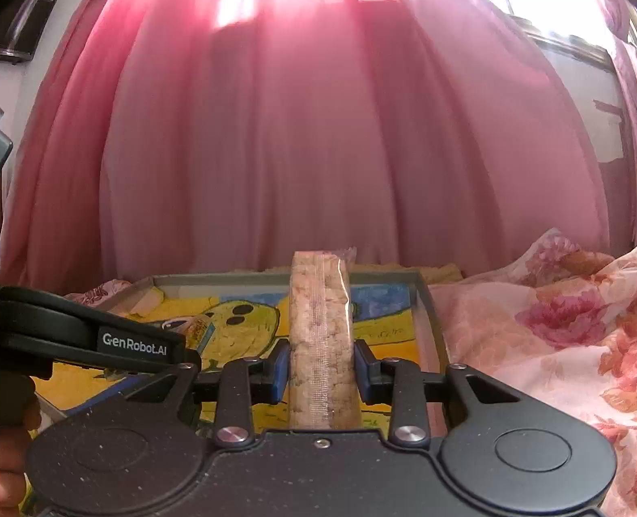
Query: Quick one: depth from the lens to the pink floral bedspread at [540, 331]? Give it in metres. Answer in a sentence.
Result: From the viewpoint of this photo, the pink floral bedspread at [540, 331] is 0.21 m away.
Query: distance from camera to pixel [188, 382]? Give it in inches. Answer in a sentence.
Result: Pixel [188, 382] sits 3 in from the camera.
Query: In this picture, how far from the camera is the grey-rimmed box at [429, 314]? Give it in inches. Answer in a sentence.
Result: From where the picture was taken, the grey-rimmed box at [429, 314] is about 9 in away.
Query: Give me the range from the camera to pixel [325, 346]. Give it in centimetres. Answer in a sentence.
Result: Seen from the camera, pixel [325, 346] lies at a depth of 14 cm.
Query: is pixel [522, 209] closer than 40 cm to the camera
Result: Yes
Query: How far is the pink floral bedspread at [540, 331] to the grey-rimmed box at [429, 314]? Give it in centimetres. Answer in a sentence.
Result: The pink floral bedspread at [540, 331] and the grey-rimmed box at [429, 314] are 11 cm apart.
